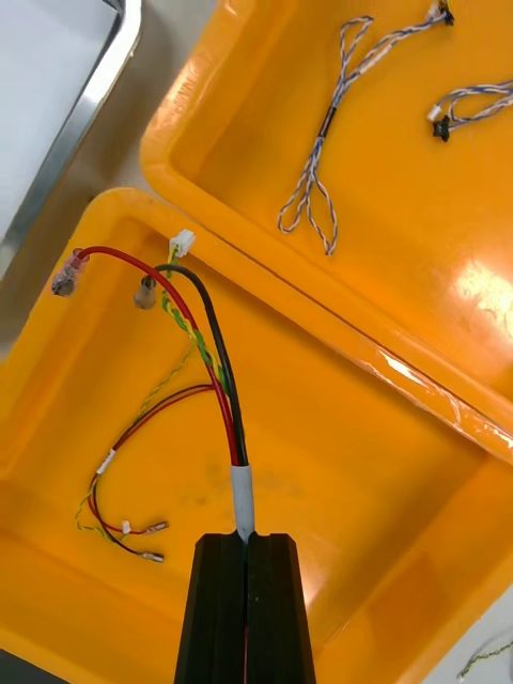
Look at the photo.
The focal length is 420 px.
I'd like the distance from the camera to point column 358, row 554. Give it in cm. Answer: 34.0 cm
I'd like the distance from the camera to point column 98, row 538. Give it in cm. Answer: 33.5 cm
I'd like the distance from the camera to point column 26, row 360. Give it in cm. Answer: 24.0 cm
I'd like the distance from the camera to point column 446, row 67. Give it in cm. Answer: 26.5 cm
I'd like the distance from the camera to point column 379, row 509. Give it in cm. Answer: 33.2 cm
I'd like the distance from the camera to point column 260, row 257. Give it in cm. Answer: 22.8 cm
